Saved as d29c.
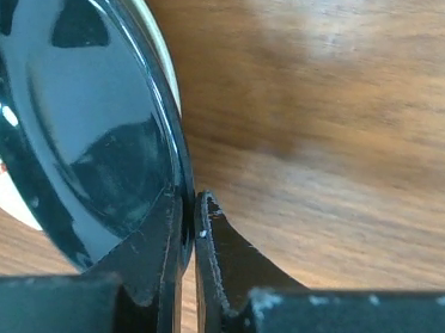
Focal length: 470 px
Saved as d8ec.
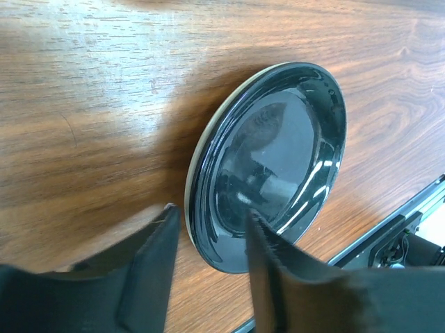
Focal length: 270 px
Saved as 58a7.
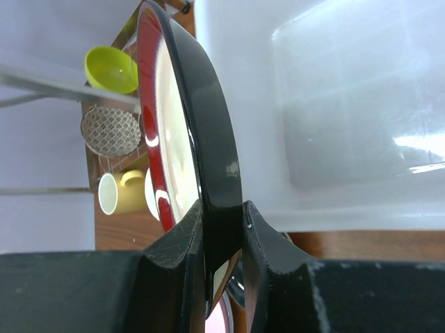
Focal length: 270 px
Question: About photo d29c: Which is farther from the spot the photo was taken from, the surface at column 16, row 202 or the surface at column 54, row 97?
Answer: The surface at column 16, row 202 is the farther one.

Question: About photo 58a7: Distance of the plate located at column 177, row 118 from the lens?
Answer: Its depth is about 214 mm.

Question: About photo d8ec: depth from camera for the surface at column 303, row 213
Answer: It's 228 mm away.

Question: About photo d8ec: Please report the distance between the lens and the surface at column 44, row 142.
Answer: 114 mm, roughly.

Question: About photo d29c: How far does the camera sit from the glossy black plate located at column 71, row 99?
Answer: Estimated at 190 mm.

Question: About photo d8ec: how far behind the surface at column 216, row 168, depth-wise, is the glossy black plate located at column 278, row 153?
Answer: It's 40 mm deeper.

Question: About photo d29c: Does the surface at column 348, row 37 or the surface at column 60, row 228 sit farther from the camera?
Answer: It would be the surface at column 60, row 228.

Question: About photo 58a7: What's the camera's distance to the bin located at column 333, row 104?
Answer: 337 mm, roughly.

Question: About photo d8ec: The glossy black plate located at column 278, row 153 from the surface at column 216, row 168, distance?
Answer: I get 60 mm.

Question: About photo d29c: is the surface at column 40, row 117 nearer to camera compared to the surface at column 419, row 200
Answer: No.

